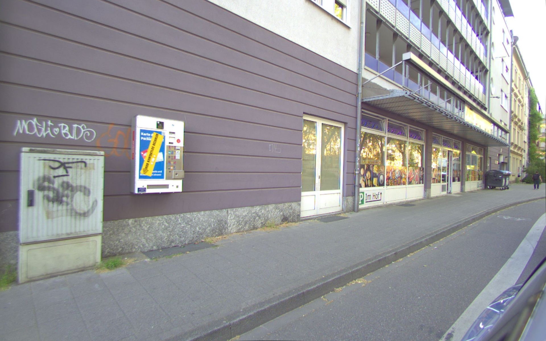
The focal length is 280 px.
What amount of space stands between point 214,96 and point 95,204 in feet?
8.14

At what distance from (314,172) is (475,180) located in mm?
17308

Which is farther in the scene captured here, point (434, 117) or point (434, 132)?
point (434, 132)

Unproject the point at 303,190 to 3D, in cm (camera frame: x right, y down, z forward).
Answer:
(81, 53, 674)

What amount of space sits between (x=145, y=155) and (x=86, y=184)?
785mm

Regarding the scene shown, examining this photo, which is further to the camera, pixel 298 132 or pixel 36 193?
pixel 298 132

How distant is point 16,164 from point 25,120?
50 cm

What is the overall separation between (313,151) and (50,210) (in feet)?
17.6

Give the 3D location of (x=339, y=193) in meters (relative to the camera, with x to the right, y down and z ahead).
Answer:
(1.97, 0.69, 7.87)

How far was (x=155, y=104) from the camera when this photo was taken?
165 inches

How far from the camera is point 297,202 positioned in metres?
6.45

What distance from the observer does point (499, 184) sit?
20.5 meters

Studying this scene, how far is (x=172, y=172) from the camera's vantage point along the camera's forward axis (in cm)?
408

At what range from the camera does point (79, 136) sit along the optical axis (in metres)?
3.58

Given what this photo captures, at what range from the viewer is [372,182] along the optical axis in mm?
9212

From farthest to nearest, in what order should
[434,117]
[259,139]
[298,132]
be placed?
[434,117], [298,132], [259,139]

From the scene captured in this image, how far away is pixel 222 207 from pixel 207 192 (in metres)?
0.43

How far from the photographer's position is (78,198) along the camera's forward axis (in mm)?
3275

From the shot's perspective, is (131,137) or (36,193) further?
(131,137)

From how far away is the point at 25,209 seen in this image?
2950mm

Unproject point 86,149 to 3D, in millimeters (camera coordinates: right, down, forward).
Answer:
(-2241, -211, 3450)

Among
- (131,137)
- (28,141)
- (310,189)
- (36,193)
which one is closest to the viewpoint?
(36,193)

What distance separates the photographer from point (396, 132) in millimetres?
12478
